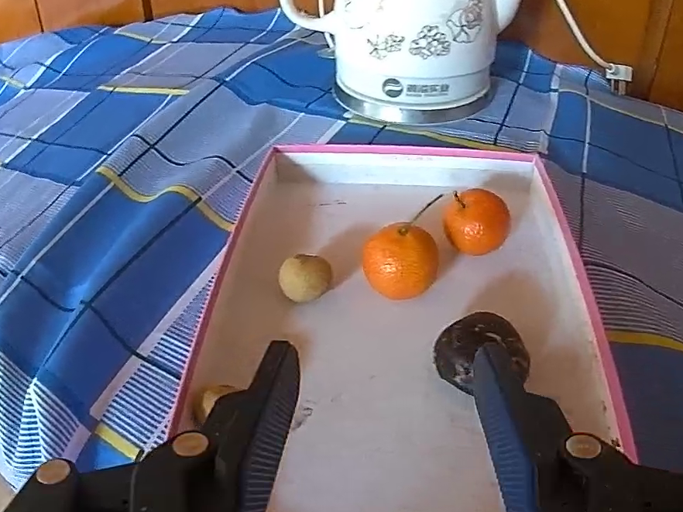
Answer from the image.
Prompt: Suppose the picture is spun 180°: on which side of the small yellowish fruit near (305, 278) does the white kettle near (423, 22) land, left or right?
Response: left

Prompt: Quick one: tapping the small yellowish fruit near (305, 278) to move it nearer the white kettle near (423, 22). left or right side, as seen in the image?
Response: left

